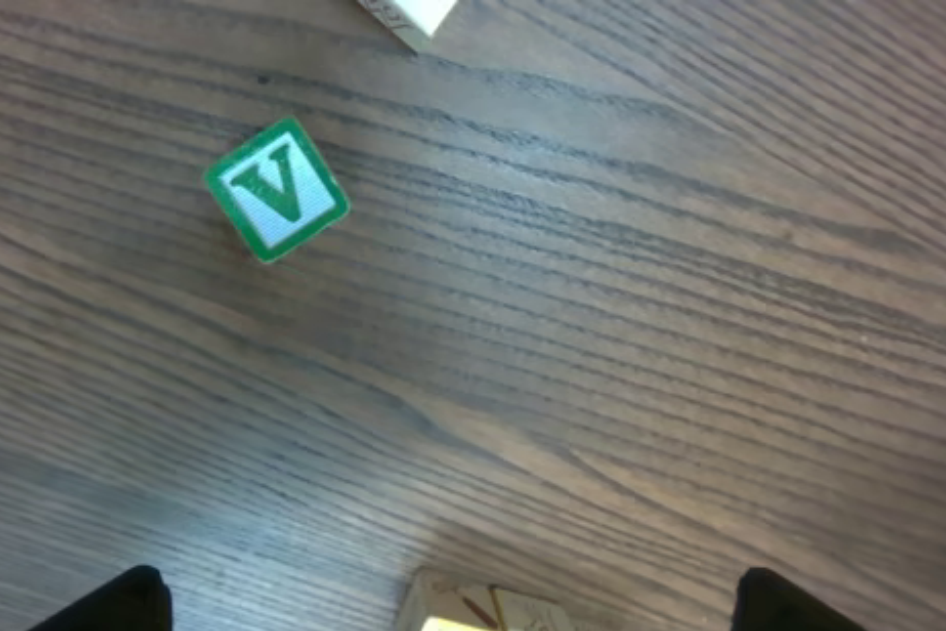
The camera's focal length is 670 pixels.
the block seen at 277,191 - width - 30 millimeters
